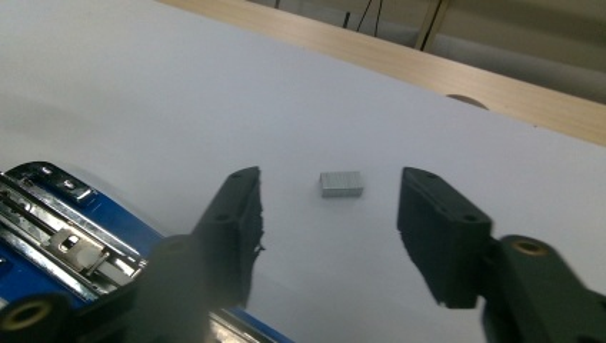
Not the length, the width: how wide is the small staple block at x=342, y=185?
14 mm
What is the true length of the small staple block at x=342, y=185, not its size in pixels?
24 mm
